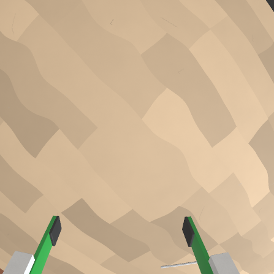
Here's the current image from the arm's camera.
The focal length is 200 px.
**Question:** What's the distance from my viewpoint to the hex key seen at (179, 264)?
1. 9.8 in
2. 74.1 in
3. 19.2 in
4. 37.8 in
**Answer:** 1

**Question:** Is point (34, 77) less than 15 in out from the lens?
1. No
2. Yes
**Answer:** 2

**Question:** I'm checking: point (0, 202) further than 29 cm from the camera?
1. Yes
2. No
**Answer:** 2

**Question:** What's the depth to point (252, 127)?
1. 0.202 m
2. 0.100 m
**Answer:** 1

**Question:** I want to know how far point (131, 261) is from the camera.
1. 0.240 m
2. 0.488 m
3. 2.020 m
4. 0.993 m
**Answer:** 1

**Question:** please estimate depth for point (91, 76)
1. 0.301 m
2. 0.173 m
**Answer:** 2

